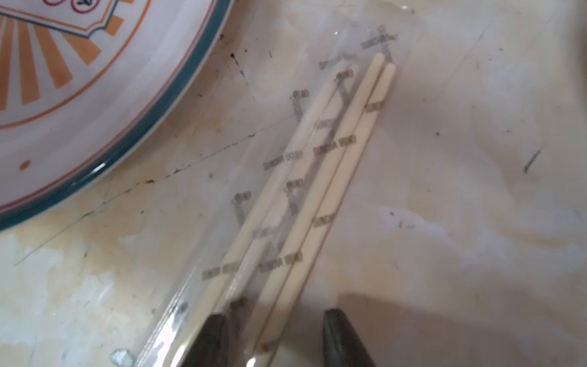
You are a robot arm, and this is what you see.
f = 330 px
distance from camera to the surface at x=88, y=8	12.0 centimetres.
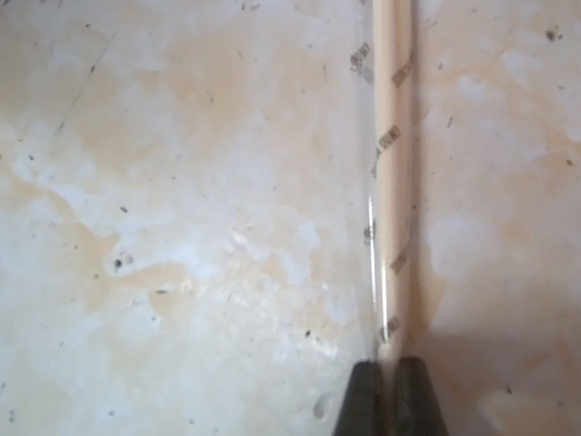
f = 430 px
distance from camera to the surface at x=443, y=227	10.1 centimetres.
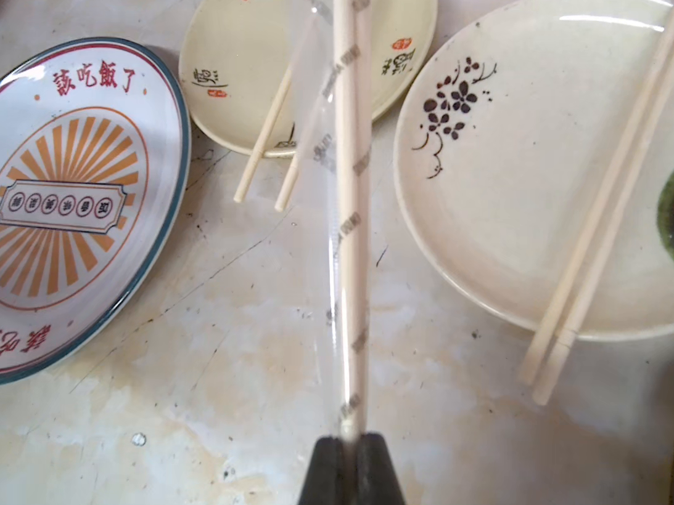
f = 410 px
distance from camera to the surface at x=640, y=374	15.8 centimetres.
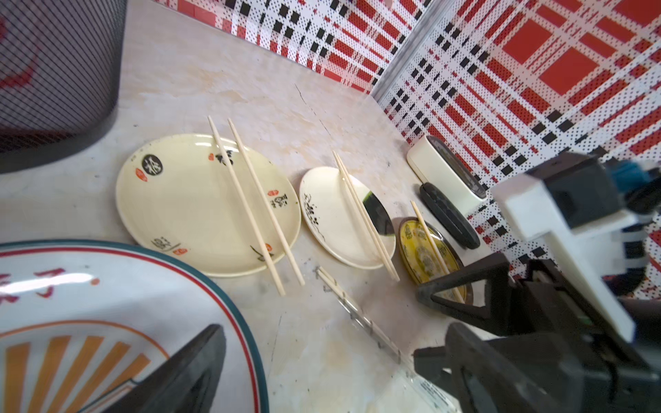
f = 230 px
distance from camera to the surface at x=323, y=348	19.7 centimetres.
